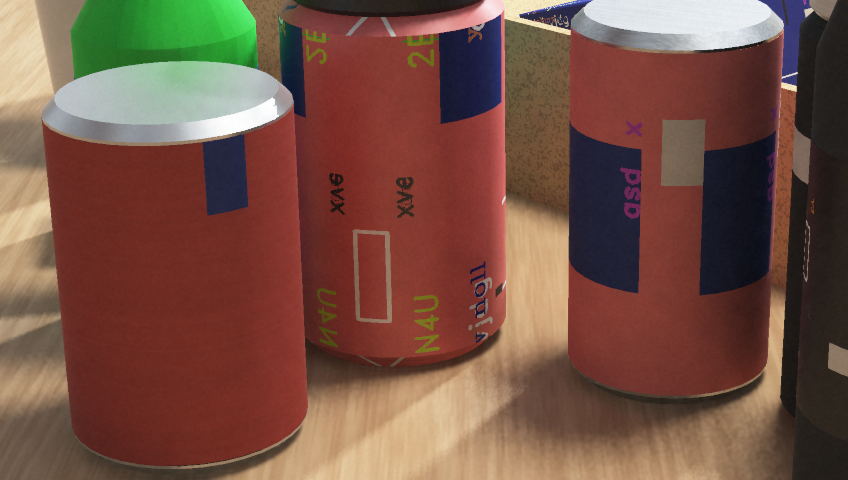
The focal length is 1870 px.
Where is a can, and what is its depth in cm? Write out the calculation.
Pixel: (672, 195)
Opposite edges: (569, 200), (775, 202)
Span in pixels = sqrt((775 - 569)**2 + (202 - 200)**2) = 206 px
True span ~ 6.5 cm
Distance = focal length * true span / span in pixels = 1870 * 6.5 / 206 = 59.0 cm
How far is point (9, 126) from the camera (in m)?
0.893
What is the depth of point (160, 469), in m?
0.556
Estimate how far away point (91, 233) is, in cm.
53.5
